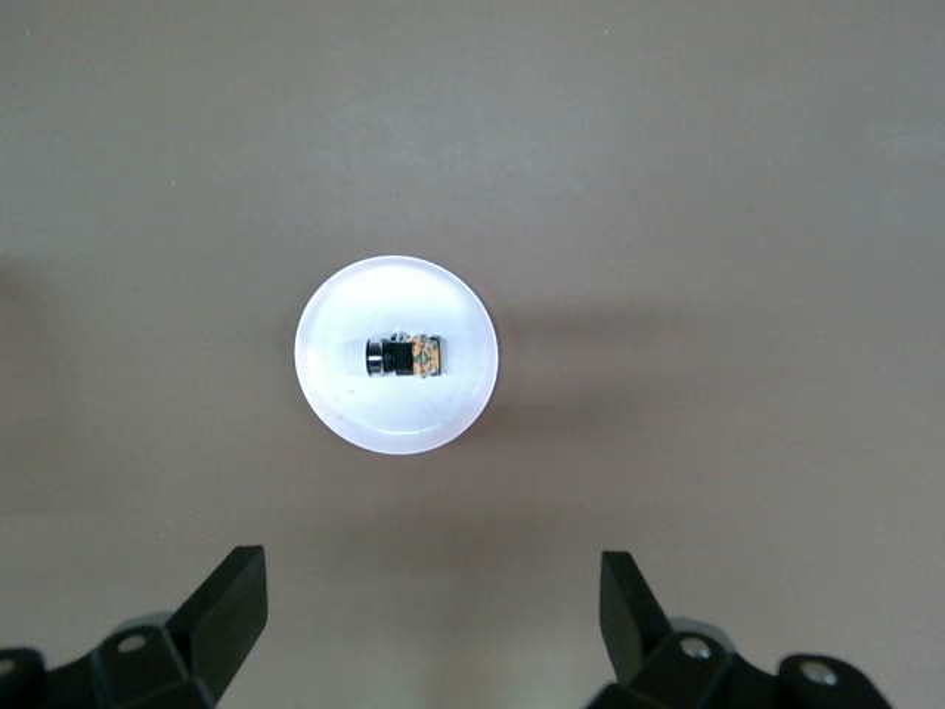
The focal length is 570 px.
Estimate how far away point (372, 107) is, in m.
0.488
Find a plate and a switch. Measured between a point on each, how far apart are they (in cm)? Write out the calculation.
Plate: at (340, 399), depth ≈ 54.2 cm
Switch: at (403, 356), depth ≈ 50.6 cm
Difference in the image plane ≈ 7.6 cm
Depth difference = 54.2 - 50.6 = 3.6 cm
Total distance = √(difference in the image plane² + depth difference²) = √(7.6² + 3.6²) = 8.4 cm
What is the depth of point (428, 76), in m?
0.483
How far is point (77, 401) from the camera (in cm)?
54.8
